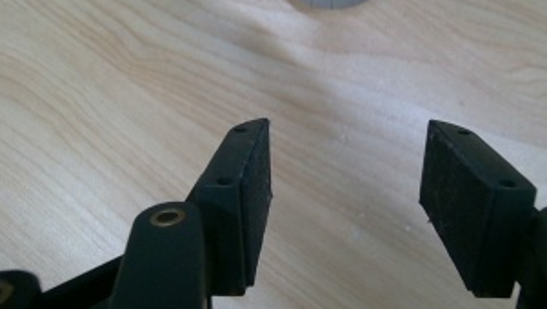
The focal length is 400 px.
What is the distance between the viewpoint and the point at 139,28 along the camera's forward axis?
199 mm

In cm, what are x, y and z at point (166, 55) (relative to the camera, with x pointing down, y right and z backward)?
(-4.8, -5.1, -19.4)

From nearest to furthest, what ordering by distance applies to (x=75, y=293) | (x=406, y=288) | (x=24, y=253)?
(x=75, y=293), (x=406, y=288), (x=24, y=253)

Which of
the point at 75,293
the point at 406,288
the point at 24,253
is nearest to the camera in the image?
the point at 75,293

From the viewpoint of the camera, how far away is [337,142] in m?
0.175

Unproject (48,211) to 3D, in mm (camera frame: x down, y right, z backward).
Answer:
(24, -97, -183)

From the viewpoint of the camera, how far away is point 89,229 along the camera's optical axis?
0.586 ft

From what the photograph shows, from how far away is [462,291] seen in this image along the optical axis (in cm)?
15.6

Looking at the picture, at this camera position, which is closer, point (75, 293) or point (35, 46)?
point (75, 293)

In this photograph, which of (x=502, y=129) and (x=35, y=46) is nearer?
(x=502, y=129)

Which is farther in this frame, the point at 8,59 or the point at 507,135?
the point at 8,59

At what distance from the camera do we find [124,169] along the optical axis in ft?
0.601

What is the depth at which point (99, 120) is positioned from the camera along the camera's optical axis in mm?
190

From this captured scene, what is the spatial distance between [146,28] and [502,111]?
0.174 m

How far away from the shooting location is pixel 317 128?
0.583 feet

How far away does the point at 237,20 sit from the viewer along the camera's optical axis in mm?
194

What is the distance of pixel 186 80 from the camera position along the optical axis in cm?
19.0

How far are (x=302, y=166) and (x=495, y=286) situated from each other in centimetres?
10.9

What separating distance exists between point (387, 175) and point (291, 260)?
5.5cm

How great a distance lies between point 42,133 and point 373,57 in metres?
0.157

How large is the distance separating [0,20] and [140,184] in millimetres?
114

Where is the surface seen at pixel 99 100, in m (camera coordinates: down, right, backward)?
(-0.025, -0.080, -0.192)
